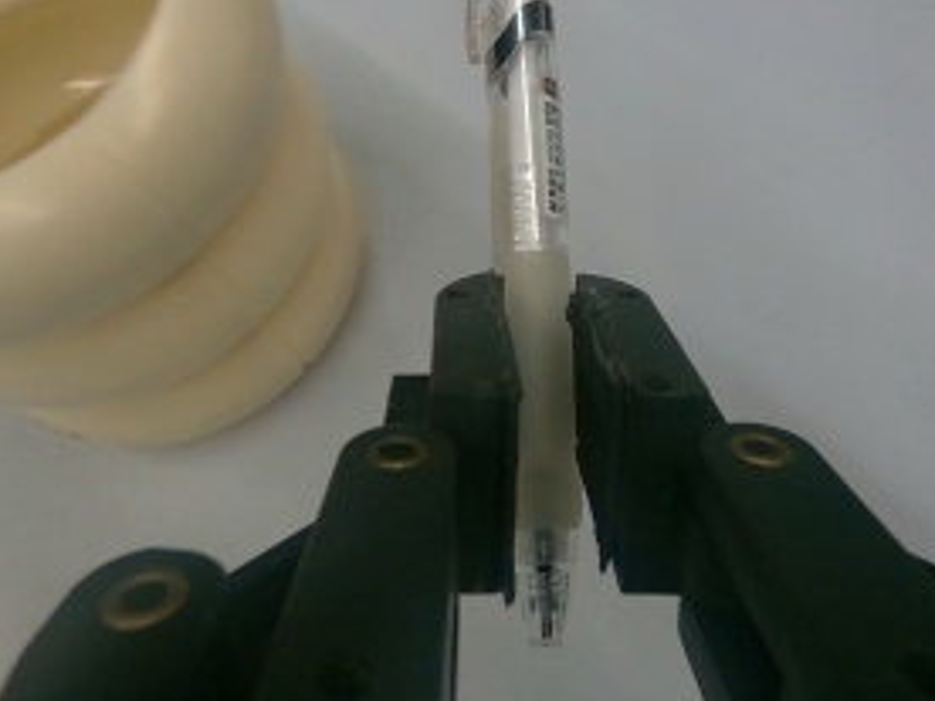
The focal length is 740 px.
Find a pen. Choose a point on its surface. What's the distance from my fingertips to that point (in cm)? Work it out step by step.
Where the fingertips would meet: pixel (530, 350), depth ≈ 11.2 cm
Pen: pixel (513, 15), depth ≈ 9.7 cm
Forward = object depth - fingertip depth = 9.7 - 11.2 = -1.5 cm
Right of the fingertips ≈ -0.3 cm
Down from the fingertips ≈ -4.5 cm
Distance = √(forward² + right² + down²) = √((-1.5)² + (-0.3)² + (-4.5)²) = 4.8 cm
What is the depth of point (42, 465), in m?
0.19
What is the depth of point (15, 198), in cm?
10.4
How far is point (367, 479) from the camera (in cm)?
6.8
